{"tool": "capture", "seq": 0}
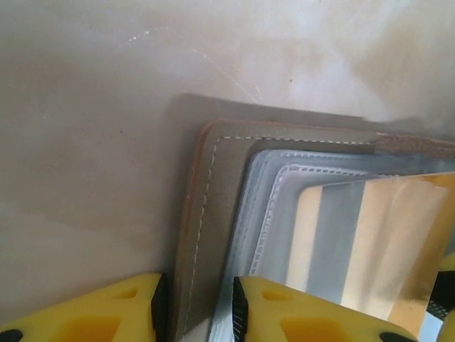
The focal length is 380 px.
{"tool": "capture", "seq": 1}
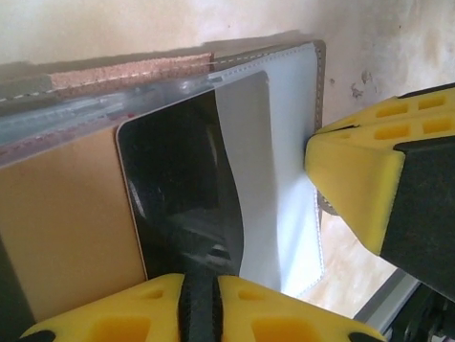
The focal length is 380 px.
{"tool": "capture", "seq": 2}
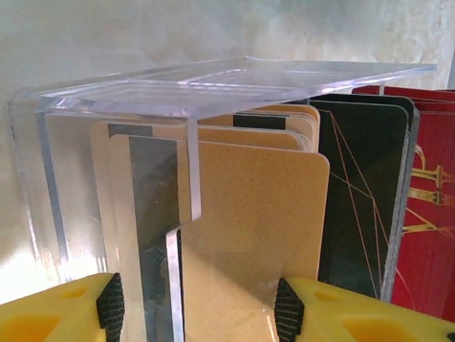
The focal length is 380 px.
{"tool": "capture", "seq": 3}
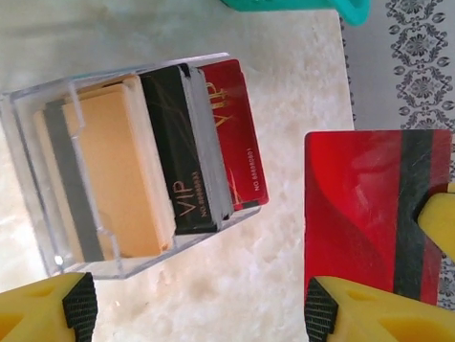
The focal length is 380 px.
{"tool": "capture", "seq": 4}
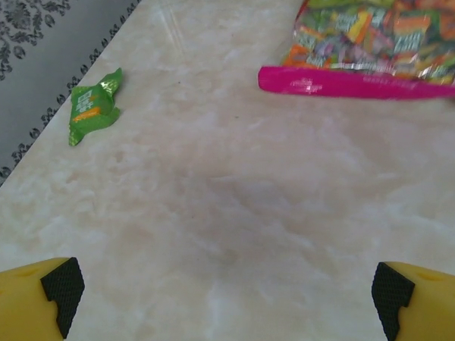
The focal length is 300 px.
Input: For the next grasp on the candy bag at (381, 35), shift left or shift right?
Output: Right
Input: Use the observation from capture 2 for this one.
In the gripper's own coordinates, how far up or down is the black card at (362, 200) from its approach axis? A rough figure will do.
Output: 2 centimetres up
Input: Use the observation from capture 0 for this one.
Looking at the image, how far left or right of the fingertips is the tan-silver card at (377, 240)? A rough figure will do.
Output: 5 centimetres right
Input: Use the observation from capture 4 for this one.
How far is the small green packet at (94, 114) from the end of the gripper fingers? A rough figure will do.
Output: 26 centimetres
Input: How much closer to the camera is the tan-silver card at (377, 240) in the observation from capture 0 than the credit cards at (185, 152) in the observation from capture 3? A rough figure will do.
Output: 8 centimetres
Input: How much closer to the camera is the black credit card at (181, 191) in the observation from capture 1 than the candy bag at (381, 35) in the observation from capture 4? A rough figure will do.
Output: 16 centimetres
